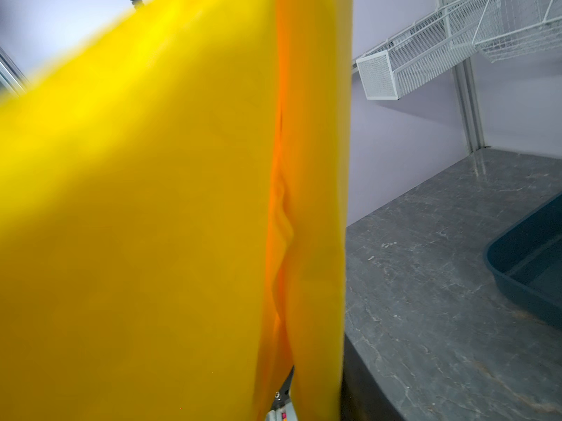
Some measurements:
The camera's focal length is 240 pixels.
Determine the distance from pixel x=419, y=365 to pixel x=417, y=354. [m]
~0.015 metres
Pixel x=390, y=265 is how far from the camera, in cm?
~54.0 centimetres
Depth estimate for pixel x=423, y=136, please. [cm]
~71.9 centimetres
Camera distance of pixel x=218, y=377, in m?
~0.071 metres
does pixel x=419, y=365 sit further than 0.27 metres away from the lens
yep
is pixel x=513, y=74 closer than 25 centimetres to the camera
nope
